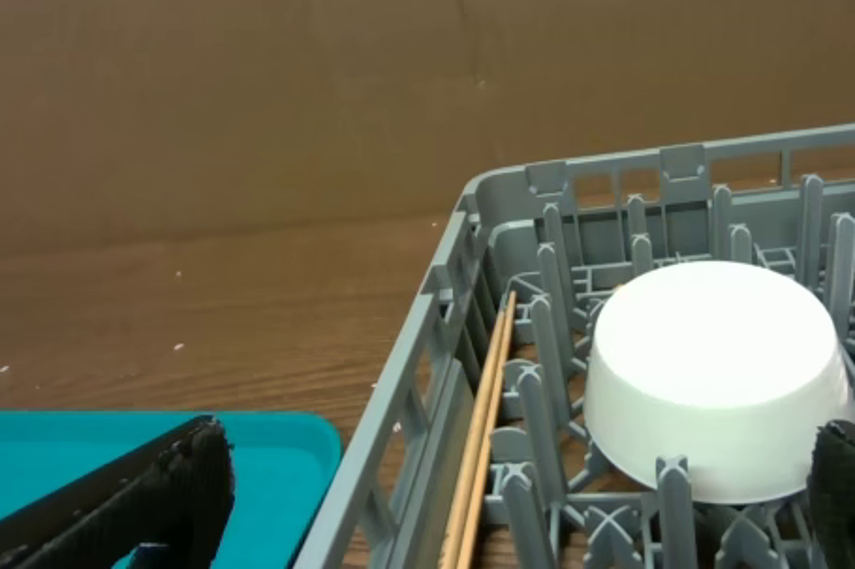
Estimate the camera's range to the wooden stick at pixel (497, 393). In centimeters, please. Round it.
35 centimeters
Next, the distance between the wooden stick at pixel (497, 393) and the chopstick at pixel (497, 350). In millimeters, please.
37 millimeters
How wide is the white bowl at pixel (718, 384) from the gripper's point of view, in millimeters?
102 millimeters
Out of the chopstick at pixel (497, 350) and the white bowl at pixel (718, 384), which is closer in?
The white bowl
